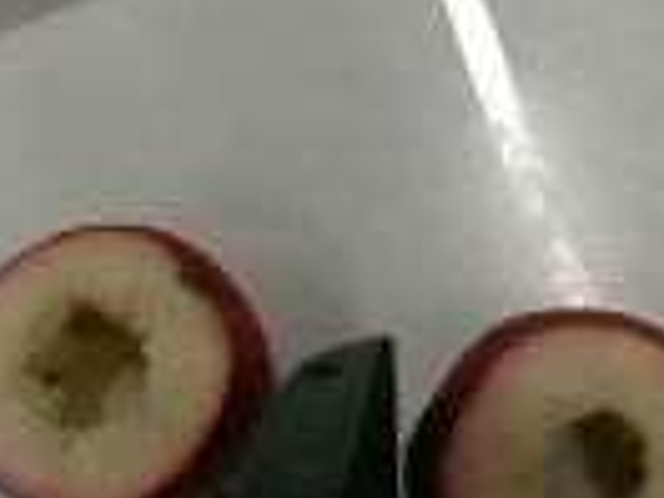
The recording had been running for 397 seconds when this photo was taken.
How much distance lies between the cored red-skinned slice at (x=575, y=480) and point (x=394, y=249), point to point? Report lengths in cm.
4
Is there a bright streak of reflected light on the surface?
Yes, there is.
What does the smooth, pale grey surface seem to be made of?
Metal or smooth plastic
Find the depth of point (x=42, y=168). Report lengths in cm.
13
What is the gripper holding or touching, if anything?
The gripper doesn't appear to be holding anything.
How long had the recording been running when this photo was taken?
397 seconds
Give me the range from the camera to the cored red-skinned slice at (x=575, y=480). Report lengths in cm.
9
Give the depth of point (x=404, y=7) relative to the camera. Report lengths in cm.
13
